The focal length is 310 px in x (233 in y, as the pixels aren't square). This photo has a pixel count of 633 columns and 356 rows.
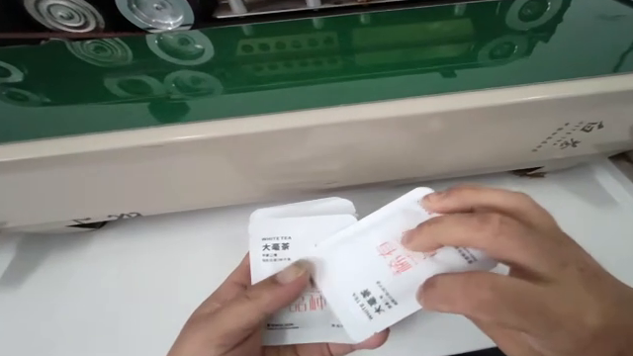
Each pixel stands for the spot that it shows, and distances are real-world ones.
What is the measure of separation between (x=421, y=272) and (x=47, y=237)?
323 mm

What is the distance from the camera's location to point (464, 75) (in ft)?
1.050

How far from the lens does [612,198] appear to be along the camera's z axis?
24.0cm

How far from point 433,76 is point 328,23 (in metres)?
0.145

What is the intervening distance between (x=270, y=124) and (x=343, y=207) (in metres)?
0.078

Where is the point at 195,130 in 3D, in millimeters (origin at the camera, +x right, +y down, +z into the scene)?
(-65, -35, 182)

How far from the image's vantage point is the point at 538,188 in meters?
0.257

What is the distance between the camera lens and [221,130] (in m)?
0.178

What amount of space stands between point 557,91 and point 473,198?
0.305 feet

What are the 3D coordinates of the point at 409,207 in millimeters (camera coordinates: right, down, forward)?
(52, 22, 173)

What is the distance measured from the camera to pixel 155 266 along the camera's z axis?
0.318 m

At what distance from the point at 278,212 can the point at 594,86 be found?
20.7cm

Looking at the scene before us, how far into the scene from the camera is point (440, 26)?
0.808 ft

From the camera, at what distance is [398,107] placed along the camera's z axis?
6.33 inches

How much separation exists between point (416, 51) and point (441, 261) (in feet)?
0.792

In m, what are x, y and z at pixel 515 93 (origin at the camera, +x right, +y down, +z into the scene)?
(0.108, -0.060, 0.152)

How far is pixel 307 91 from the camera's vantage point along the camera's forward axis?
0.357m

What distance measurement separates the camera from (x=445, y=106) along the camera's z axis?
0.519 feet
